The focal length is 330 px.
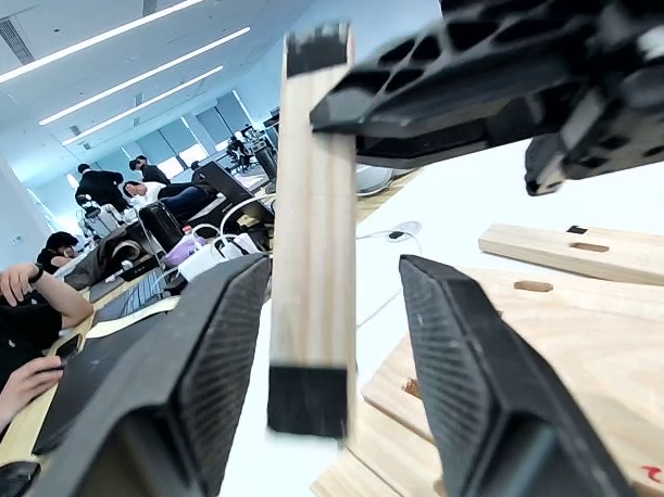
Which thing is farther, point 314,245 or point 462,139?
point 462,139

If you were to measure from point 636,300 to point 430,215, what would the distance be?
328 millimetres

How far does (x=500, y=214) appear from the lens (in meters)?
0.446

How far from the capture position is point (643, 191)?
35.1 centimetres

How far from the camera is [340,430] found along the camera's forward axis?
0.306 feet

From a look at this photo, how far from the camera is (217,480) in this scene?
0.067 m

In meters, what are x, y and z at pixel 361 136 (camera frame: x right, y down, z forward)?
(0.011, -0.042, 0.123)

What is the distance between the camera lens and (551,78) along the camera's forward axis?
0.103 meters

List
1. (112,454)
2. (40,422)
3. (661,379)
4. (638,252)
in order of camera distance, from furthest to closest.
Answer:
1. (40,422)
2. (638,252)
3. (661,379)
4. (112,454)

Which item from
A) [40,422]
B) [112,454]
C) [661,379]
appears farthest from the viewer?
[40,422]

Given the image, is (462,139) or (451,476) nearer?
(451,476)

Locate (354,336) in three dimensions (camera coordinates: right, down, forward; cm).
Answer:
(0.7, 2.7, 10.1)

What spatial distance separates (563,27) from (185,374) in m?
0.136

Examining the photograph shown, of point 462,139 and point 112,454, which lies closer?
point 112,454

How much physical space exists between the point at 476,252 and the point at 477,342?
37.8 cm

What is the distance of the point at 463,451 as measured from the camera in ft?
0.197

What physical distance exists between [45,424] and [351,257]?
0.734 meters

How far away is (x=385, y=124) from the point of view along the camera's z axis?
110 mm

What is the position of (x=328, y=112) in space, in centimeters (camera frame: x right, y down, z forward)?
(-0.1, -4.7, 11.4)

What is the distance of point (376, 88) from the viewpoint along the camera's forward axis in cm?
11.3

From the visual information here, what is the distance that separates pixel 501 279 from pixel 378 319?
0.140m

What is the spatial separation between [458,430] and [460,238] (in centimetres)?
41.5

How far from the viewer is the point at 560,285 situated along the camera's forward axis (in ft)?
0.901
